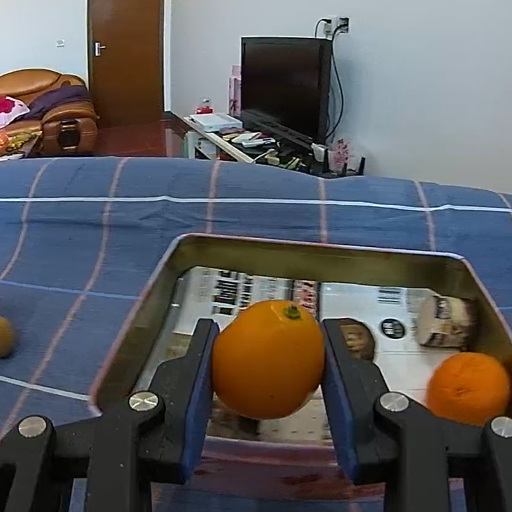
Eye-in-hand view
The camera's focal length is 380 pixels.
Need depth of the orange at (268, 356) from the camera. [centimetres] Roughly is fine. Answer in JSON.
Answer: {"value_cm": 9}
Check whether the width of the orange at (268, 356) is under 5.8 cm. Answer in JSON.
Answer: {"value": true}
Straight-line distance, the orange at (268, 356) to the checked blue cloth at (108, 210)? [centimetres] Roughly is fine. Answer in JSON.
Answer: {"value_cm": 25}
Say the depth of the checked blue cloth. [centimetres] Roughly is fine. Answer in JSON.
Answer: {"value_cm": 30}
